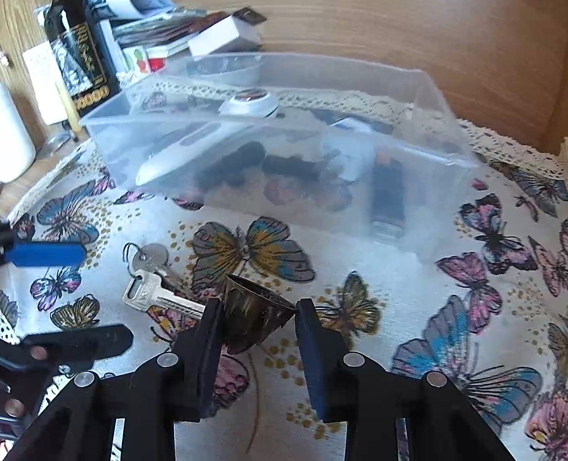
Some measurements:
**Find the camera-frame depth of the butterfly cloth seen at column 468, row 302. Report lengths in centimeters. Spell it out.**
Fourteen centimetres.

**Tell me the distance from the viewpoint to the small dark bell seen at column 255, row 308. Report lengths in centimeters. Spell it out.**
Eleven centimetres.

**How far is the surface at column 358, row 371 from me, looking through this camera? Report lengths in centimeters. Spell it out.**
Seven centimetres.

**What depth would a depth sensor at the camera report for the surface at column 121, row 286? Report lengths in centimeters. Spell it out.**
Fifteen centimetres.

